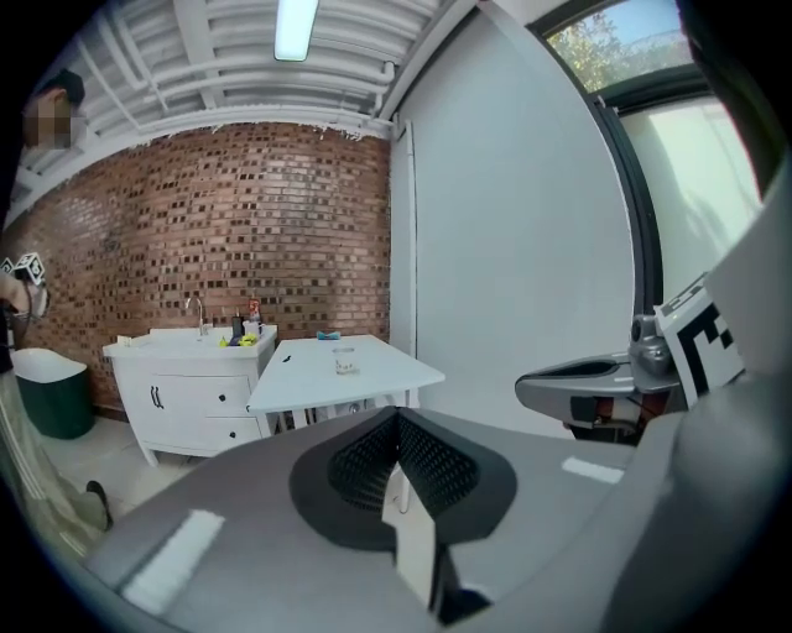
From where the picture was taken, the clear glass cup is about 22.5 inches away.
